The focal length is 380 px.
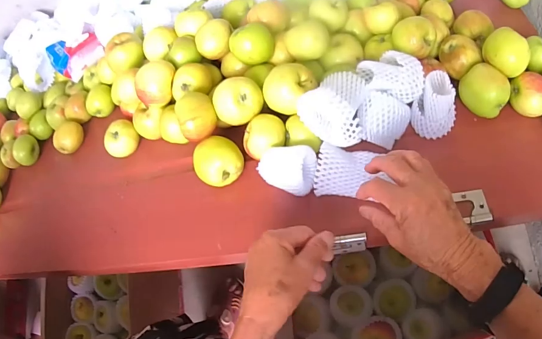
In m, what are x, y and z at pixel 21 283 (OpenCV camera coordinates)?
(-0.810, 0.330, 0.954)

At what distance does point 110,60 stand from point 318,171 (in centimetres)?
42.5

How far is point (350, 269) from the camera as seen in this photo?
70.4 cm

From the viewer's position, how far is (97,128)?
2.232 feet

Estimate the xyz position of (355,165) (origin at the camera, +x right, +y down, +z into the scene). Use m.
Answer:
(0.101, -0.005, 0.439)

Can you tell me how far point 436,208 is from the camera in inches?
12.12

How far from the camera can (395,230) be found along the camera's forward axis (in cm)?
32.9

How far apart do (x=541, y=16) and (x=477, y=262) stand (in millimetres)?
544

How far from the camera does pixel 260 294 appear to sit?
31.8cm

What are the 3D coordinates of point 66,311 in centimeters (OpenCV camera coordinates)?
(-51.3, 32.5, 76.5)

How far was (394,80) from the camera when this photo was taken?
43.3cm

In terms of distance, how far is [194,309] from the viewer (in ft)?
2.855

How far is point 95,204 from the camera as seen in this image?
58.2 cm

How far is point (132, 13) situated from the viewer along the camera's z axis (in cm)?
72.8

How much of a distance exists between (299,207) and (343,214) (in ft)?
0.184
